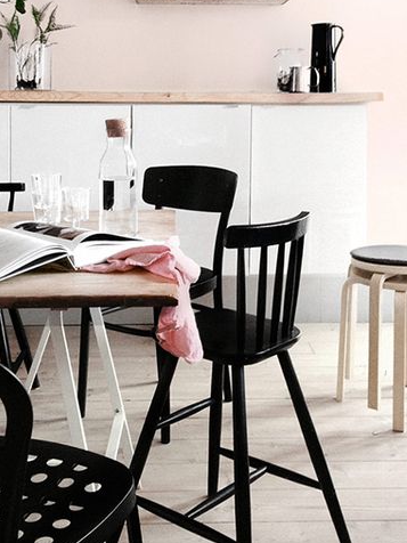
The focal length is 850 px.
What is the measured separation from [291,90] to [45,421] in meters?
2.13

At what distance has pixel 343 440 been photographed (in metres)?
2.85

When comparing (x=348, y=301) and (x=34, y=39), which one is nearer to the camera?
(x=348, y=301)

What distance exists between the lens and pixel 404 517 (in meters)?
2.32

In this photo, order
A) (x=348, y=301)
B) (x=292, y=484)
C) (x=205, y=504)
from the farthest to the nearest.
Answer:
(x=348, y=301)
(x=292, y=484)
(x=205, y=504)

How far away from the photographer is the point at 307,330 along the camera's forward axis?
4.30m

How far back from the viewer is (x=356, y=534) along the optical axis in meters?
2.23

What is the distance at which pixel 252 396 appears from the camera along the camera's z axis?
129 inches

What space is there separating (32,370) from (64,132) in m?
1.72

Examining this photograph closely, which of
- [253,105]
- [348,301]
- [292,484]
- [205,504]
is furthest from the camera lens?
[253,105]

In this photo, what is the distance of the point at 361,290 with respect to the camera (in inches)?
175

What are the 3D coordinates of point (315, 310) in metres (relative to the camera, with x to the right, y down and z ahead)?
(0.58, 0.20, 4.43)

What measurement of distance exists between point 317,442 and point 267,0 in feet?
9.35

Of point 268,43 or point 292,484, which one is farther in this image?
point 268,43

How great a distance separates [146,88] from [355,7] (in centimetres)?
120

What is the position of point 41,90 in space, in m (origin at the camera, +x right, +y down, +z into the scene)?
(-0.79, -0.88, 4.09)

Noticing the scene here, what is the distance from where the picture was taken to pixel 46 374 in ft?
11.6

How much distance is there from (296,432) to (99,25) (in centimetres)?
256

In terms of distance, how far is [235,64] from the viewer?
177 inches

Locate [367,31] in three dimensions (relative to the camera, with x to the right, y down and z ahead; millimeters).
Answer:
(882, -1288, 4487)

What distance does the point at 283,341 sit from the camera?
2044 mm

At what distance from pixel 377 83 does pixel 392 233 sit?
82cm

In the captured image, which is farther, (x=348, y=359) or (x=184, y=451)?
(x=348, y=359)
